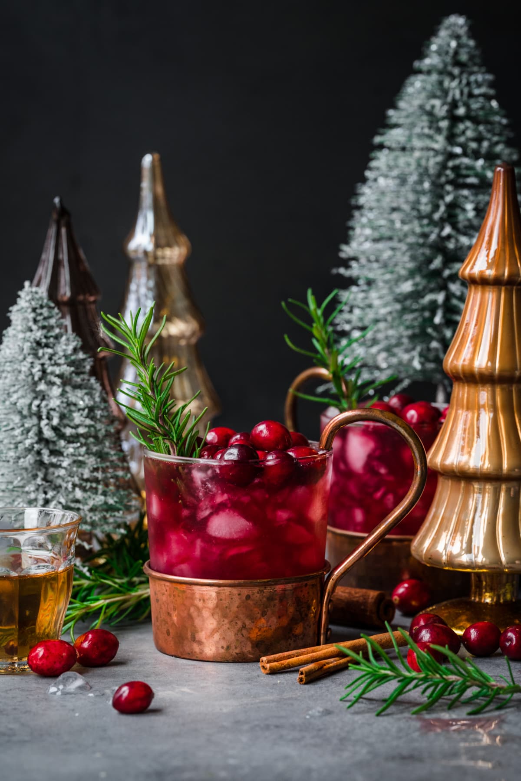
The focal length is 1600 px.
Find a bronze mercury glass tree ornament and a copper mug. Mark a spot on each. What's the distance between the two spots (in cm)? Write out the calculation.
Bronze mercury glass tree ornament: pixel (169, 297), depth ≈ 103.9 cm
Copper mug: pixel (266, 601), depth ≈ 74.1 cm
Offset in the image plane ≈ 17.0 cm
Depth offset = 103.9 - 74.1 = 29.8 cm
Straight-line distance = √(offset in the image plane² + depth offset²) = √(17.0² + 29.8²) = 34.3 cm
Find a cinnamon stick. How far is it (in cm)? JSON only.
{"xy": [322, 654], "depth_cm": 73.4}
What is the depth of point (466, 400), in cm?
78.3
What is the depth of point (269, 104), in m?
1.409
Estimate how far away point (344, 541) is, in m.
0.859
